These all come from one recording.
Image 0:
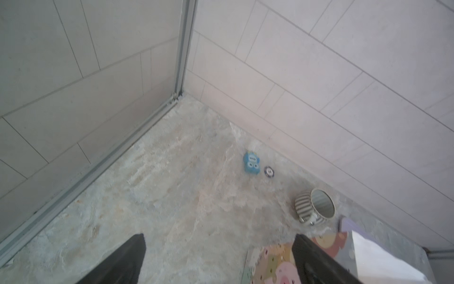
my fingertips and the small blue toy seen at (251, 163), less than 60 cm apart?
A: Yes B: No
A

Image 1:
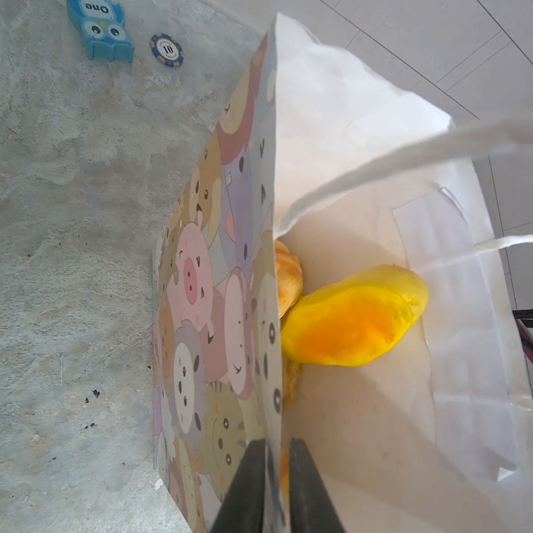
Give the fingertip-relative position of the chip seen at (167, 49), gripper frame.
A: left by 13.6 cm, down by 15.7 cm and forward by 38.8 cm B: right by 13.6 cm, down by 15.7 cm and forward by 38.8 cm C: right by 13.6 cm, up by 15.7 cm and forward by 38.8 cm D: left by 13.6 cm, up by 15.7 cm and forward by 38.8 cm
D

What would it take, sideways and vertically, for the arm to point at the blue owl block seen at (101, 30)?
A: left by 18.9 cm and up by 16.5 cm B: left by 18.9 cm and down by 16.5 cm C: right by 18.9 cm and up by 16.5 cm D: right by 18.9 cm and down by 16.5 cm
A

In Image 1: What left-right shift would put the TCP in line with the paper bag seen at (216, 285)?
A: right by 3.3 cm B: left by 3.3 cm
B

